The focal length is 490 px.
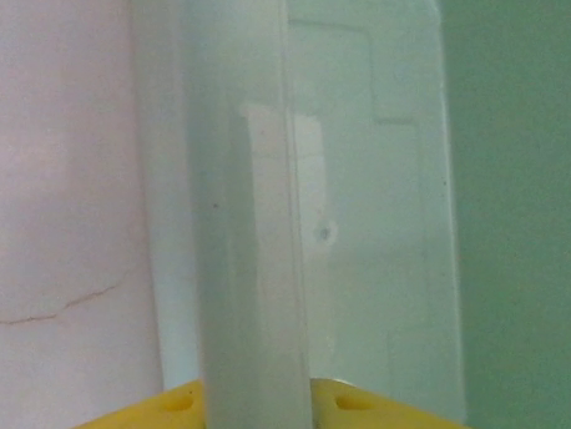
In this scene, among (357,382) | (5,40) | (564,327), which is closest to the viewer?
(5,40)

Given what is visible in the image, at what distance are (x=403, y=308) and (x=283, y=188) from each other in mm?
257

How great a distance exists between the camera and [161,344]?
0.242 m

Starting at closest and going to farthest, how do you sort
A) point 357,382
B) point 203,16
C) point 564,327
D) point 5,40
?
point 203,16
point 5,40
point 564,327
point 357,382

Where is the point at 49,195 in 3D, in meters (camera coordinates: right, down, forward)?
(-0.111, -0.009, 0.224)

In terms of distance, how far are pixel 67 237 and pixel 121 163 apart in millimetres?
44

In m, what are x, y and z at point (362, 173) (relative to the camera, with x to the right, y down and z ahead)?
(0.045, -0.024, 0.291)

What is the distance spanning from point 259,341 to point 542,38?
0.268 metres

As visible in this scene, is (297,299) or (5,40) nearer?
(297,299)

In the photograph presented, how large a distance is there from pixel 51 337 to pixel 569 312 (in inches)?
10.24

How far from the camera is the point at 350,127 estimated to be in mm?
287

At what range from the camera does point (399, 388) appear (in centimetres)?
30.3

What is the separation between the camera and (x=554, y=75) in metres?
0.263

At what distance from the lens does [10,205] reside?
0.216 m

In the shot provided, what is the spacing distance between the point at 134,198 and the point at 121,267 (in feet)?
0.114

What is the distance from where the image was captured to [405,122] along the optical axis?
0.304 m

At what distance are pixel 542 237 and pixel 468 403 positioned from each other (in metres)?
0.122

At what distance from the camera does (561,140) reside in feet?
0.857

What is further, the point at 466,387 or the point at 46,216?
the point at 466,387

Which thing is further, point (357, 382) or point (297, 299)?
point (357, 382)

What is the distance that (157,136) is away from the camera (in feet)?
0.748

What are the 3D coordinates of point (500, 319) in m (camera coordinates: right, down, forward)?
(0.127, 0.062, 0.295)

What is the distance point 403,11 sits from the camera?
0.303 m
